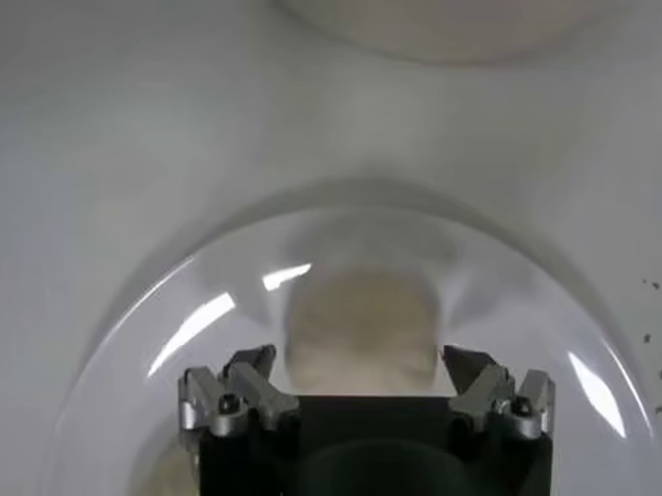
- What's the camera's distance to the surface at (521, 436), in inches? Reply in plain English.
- Roughly 5.8 inches.
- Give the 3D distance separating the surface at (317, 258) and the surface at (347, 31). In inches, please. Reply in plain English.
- Approximately 5.6 inches.
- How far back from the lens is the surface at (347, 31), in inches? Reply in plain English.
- 10.6 inches, roughly.
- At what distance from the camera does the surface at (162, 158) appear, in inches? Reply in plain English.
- About 10.4 inches from the camera.
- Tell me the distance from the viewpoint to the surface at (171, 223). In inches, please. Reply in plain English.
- 10.3 inches.
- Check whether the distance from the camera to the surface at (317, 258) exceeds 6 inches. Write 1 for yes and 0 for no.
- 1
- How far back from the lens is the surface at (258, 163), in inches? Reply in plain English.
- Maybe 10.4 inches.
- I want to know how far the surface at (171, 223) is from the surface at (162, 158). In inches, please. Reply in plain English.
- Around 1.6 inches.
